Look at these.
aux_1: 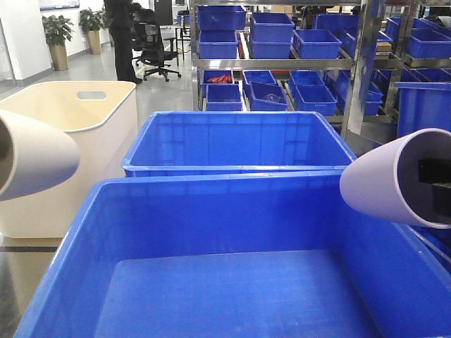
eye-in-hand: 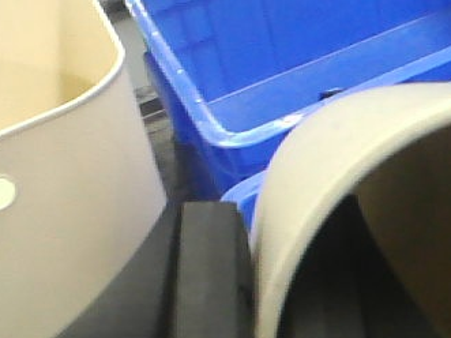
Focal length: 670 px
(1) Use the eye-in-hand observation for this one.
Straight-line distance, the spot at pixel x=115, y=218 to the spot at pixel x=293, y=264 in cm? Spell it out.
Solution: thirty-six centimetres
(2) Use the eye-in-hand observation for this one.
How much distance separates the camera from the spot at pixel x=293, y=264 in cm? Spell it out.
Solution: nine centimetres
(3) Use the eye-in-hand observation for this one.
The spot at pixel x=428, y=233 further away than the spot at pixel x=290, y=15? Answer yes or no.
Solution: no
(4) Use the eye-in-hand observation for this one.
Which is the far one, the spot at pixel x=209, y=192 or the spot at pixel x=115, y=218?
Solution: the spot at pixel x=209, y=192
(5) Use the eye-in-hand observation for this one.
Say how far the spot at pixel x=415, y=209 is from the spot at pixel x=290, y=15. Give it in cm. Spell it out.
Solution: fifty-nine centimetres
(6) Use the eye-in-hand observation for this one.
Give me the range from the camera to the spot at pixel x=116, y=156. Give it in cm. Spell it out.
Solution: forty-two centimetres
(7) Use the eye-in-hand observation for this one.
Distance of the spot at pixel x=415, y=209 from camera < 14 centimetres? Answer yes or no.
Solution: no
